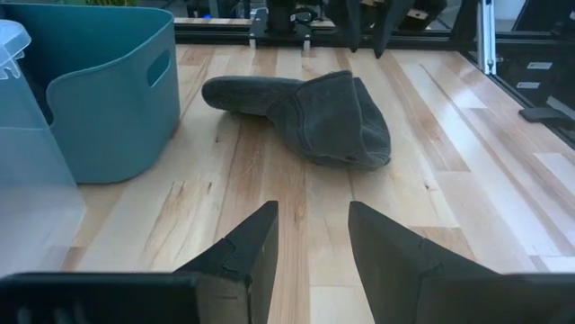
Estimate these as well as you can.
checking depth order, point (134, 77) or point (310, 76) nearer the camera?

That's point (134, 77).

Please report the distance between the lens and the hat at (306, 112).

0.263 m, roughly.

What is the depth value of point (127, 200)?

Point (127, 200) sits about 0.271 m away.

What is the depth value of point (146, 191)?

Roughly 0.280 m from the viewpoint.

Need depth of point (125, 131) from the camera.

Maybe 0.254 m.

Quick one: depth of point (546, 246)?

Roughly 0.242 m from the viewpoint.

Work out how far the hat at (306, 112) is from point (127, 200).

Estimated: 0.186 m.

